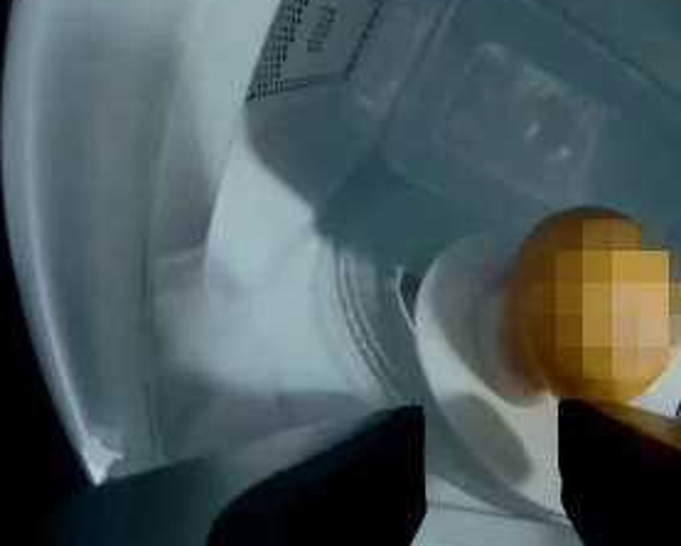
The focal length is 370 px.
distance from the surface at (623, 183) to the surface at (662, 212) in metres? A rough figure will do. Answer in JSON.
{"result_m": 0.05}

Estimate how far from the lens the surface at (642, 84) is. Measure in metres. A rough figure will do. Answer in JSON.
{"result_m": 0.20}

I want to know how far the surface at (458, 89) is from the camera. Measure in metres. A rough figure will do. Answer in JSON.
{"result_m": 0.26}

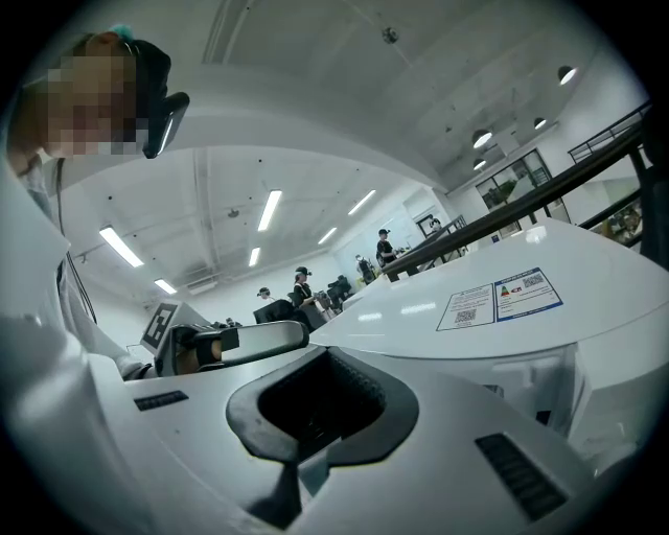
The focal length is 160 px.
distance from the surface at (211, 340) to the surface at (302, 133) in metres? A rough figure will do. Answer in JSON.
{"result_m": 1.55}

Estimate how far from the lens the surface at (211, 340) is. Measure in metres. A rough figure will do. Answer in JSON.
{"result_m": 0.11}

I want to know how far the surface at (302, 133) is from the camera. Measure in metres. A rough figure will do. Answer in JSON.
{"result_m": 1.07}

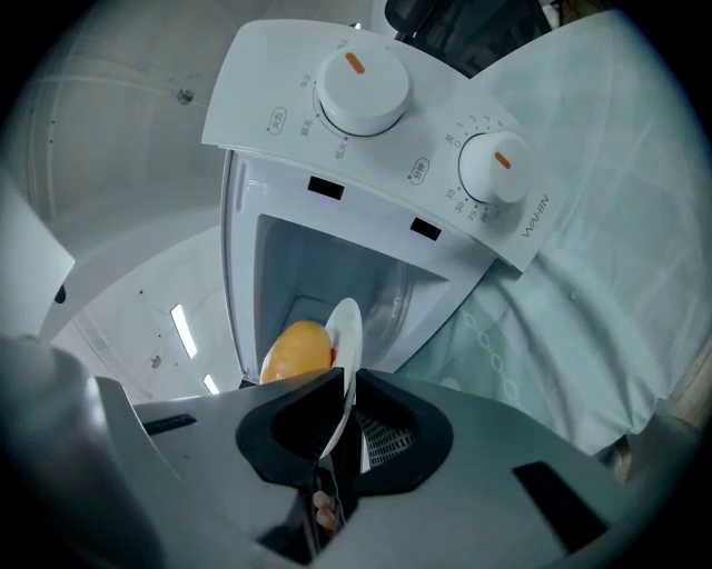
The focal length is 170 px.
distance from the surface at (481, 391) to the surface at (504, 247) in metres? A rough figure will do. Answer in JSON.
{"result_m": 0.15}

Estimate how far from the lens the surface at (468, 162) is. Measure in metres. A rough figure will do. Answer in JSON.
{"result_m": 0.08}

I want to know how far the surface at (241, 157) is from the camera. Measure in metres. A rough figure will do. Answer in JSON.
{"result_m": 0.09}

